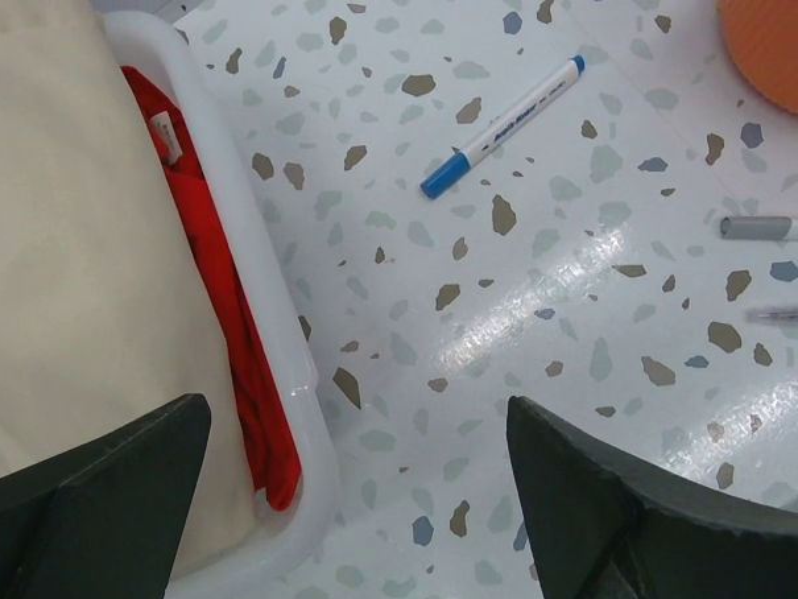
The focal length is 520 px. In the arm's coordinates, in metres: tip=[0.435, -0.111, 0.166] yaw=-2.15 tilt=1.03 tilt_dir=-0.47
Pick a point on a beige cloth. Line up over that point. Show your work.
Beige cloth: pixel (87, 326)
Spot straight below the gripper: (412, 409)
Error right in the image: about -0.106 m
Error up in the image: about 0.029 m
Image right, in the arm's axes = (cos(yaw), sin(yaw)) = (cos(-2.15), sin(-2.15)) = (-0.547, -0.837)
Image up, in the arm's axes = (-sin(yaw), cos(yaw)) = (0.837, -0.547)
Move = error right * image right + error up * image up = -0.106 * (-0.547, -0.837) + 0.029 * (0.837, -0.547) = (0.082, 0.073) m
Goal = tip + move = (0.435, -0.111) + (0.082, 0.073) = (0.517, -0.038) m
Length of the move = sqrt(0.082^2 + 0.073^2) = 0.110 m
Lined up already (within 0.02 m)? 0.110 >= 0.02, so no
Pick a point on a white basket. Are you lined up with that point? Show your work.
White basket: pixel (143, 42)
Spot straight below the gripper: (412, 409)
Error right in the image: about -0.114 m
Error up in the image: about 0.168 m
Image right, in the arm's axes = (cos(yaw), sin(yaw)) = (cos(-2.15), sin(-2.15)) = (-0.547, -0.837)
Image up, in the arm's axes = (-sin(yaw), cos(yaw)) = (0.837, -0.547)
Move = error right * image right + error up * image up = -0.114 * (-0.547, -0.837) + 0.168 * (0.837, -0.547) = (0.203, 0.004) m
Goal = tip + move = (0.435, -0.111) + (0.203, 0.004) = (0.638, -0.107) m
Length of the move = sqrt(0.203^2 + 0.004^2) = 0.203 m
Lined up (within 0.02 m)? 0.203 >= 0.02, so no
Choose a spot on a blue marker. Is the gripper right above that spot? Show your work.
Blue marker: pixel (532, 104)
Spot straight below the gripper: (412, 409)
Error right in the image: about 0.074 m
Error up in the image: about 0.180 m
Image right, in the arm's axes = (cos(yaw), sin(yaw)) = (cos(-2.15), sin(-2.15)) = (-0.547, -0.837)
Image up, in the arm's axes = (-sin(yaw), cos(yaw)) = (0.837, -0.547)
Move = error right * image right + error up * image up = 0.074 * (-0.547, -0.837) + 0.180 * (0.837, -0.547) = (0.110, -0.160) m
Goal = tip + move = (0.435, -0.111) + (0.110, -0.160) = (0.545, -0.271) m
Length of the move = sqrt(0.110^2 + (-0.160)^2) = 0.194 m
Lined up (within 0.02 m)? 0.194 >= 0.02, so no
